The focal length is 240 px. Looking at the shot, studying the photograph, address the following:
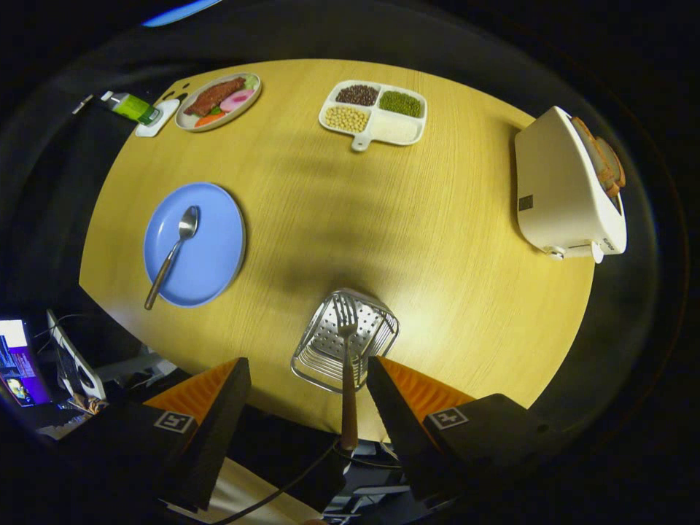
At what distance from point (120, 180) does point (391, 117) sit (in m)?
0.607

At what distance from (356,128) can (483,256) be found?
266 mm

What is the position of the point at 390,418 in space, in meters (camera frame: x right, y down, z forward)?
(0.025, 0.088, 0.095)

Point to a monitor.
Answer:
[11, 359]

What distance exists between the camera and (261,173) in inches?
12.40

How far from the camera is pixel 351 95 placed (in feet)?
0.990

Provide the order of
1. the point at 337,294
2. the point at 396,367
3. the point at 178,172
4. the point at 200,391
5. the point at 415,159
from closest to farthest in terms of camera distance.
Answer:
the point at 200,391, the point at 396,367, the point at 337,294, the point at 415,159, the point at 178,172

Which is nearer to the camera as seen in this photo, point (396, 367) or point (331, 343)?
point (396, 367)

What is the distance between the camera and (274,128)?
1.050 ft

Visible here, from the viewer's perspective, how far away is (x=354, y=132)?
0.969ft

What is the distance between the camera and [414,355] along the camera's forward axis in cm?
28.0

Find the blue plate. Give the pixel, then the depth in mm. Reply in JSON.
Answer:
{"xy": [195, 244], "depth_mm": 307}

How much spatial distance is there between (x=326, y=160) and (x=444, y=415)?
341 millimetres

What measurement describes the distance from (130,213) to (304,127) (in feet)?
1.309

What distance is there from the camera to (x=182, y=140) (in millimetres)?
332

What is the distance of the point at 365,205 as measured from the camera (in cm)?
30.0

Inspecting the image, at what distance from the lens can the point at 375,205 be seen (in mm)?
299

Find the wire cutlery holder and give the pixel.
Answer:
[330,340]

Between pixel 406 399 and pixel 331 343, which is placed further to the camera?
pixel 331 343

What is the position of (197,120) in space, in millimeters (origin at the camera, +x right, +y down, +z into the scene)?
(-285, -340, 325)

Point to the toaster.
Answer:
(566,189)

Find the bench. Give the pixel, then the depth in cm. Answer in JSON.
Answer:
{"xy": [421, 240], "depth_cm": 29.2}
